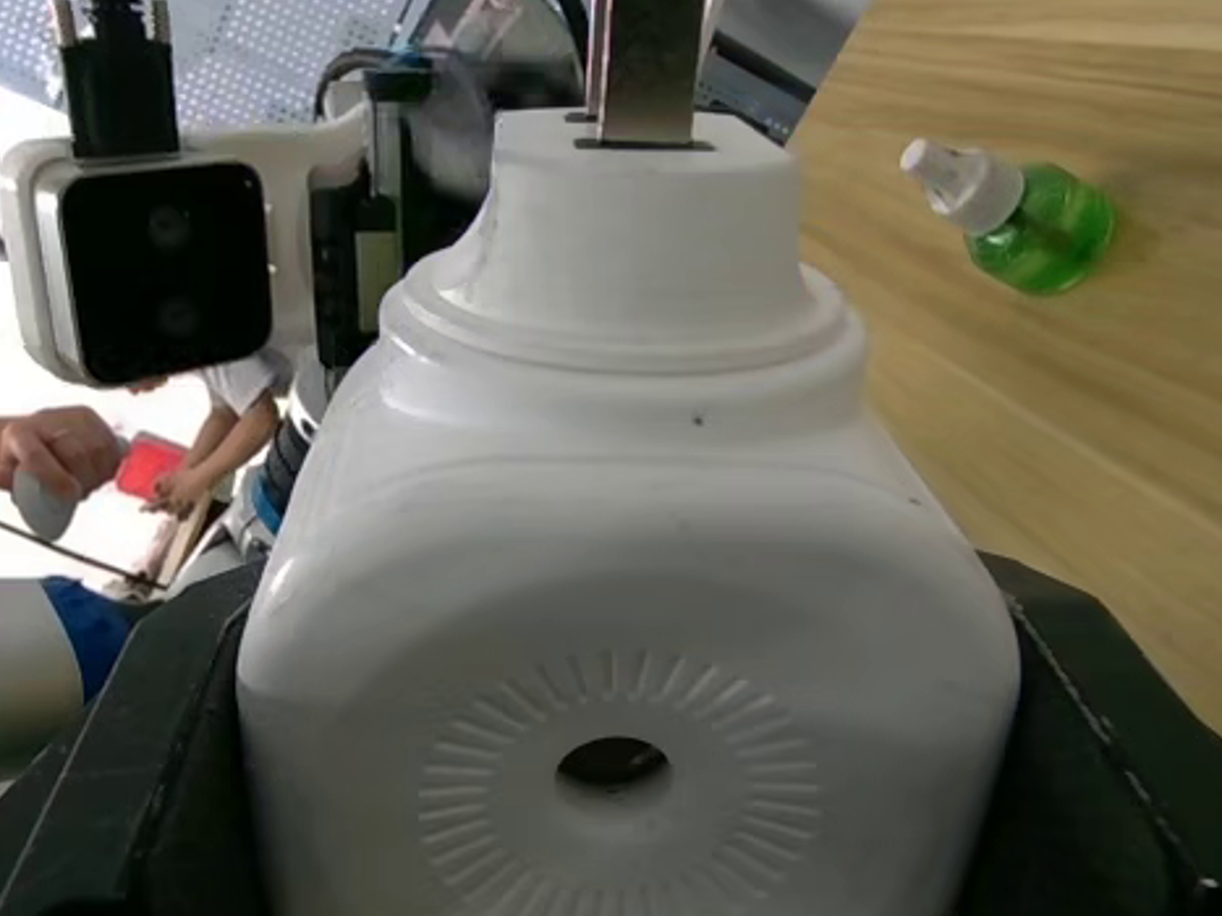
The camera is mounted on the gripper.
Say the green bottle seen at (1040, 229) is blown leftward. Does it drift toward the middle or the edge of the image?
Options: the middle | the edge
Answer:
the middle
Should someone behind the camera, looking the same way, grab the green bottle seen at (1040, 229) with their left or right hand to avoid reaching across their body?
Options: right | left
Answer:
right
